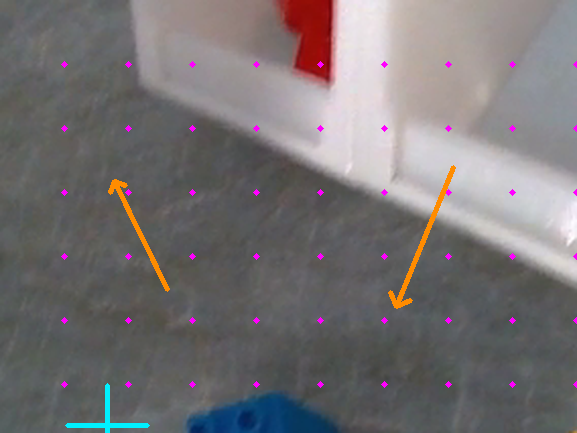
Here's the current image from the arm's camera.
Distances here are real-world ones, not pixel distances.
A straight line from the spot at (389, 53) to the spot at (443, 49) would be 3 cm long.
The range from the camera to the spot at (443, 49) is 25 cm.
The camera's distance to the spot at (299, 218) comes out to 30 cm.
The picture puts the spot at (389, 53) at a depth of 23 cm.
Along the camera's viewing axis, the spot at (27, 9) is 46 cm out.
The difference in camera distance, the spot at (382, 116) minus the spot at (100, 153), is -14 cm.
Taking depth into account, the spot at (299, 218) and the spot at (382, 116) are 7 cm apart.
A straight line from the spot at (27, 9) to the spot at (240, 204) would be 22 cm long.
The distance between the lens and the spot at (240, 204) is 32 cm.
